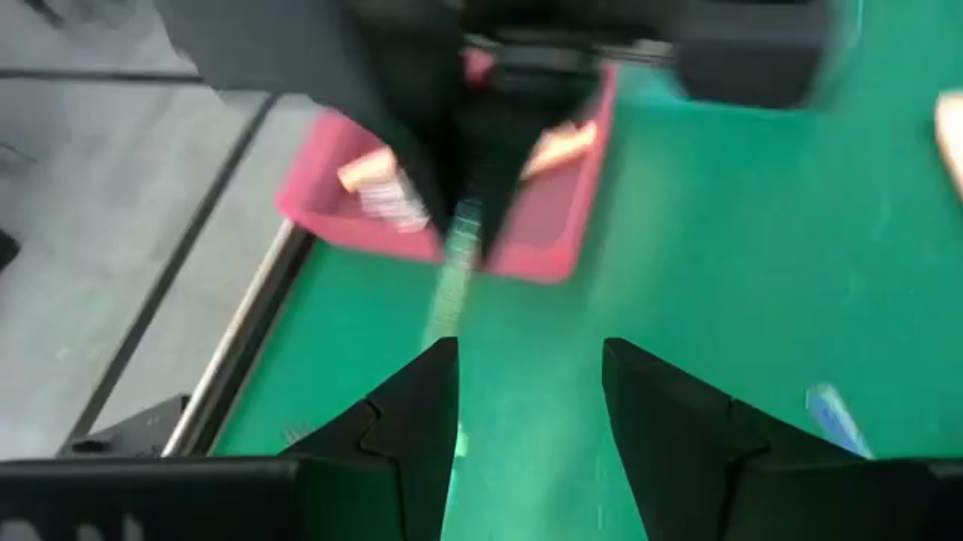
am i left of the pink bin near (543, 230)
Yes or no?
Yes.
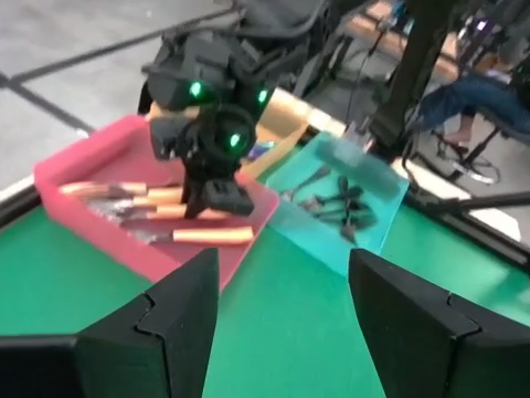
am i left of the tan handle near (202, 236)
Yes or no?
No.
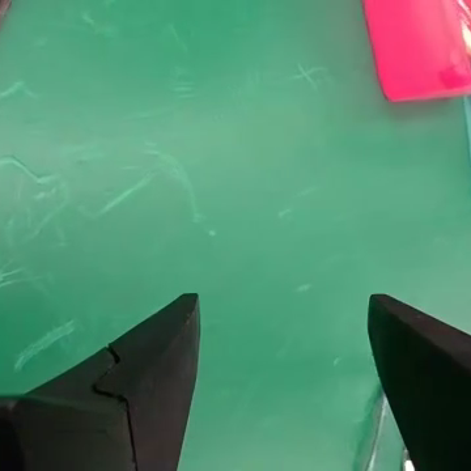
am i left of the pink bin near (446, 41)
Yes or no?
Yes.
